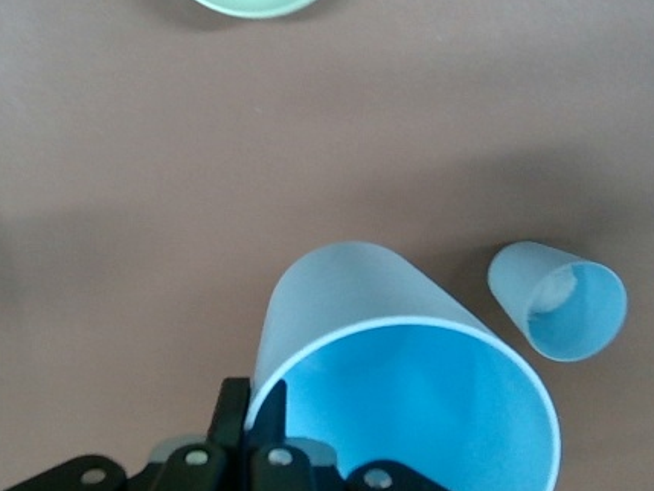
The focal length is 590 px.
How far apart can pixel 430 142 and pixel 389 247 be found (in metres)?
0.089

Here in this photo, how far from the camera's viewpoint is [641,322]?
1.780ft

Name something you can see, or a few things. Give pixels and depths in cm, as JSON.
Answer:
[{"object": "brighter cup", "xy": [407, 389], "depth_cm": 21.6}]

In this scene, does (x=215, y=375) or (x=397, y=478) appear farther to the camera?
(x=215, y=375)

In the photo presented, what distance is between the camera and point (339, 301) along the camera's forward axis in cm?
15.4

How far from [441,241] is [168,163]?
0.224 meters

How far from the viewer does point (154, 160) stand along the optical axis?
0.426m

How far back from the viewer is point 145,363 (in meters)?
0.475

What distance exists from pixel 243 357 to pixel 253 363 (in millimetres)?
11

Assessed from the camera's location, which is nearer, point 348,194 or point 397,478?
point 397,478

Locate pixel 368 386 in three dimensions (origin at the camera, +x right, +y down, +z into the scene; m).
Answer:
(0.015, 0.052, 0.224)

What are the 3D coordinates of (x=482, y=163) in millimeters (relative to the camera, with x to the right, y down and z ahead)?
(122, -65, 471)

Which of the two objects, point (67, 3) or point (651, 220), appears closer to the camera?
point (67, 3)

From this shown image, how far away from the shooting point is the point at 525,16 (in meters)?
0.441

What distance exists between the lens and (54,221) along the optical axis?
0.427 m

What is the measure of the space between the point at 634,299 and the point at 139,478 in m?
0.515

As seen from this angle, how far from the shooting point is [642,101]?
47.8 centimetres

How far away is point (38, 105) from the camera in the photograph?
40.0 cm
